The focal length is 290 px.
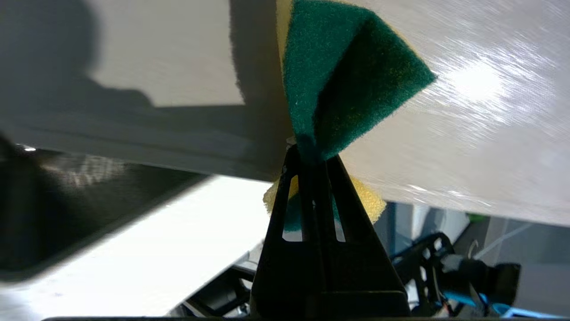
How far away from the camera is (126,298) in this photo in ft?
0.74
